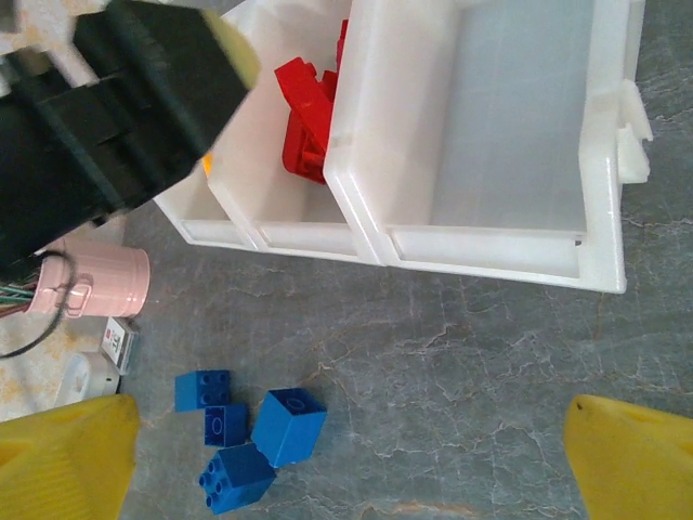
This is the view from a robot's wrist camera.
<question>Planning a pinch grasp on one of the blue legos: how wide is it? [centimetres]</question>
<answer>4cm</answer>
<question>how far away is the bins from the camera in this shot
[centimetres]</question>
<answer>19cm</answer>
<question>What's the depth of the blue legos in this frame? [centimetres]</question>
<answer>29cm</answer>
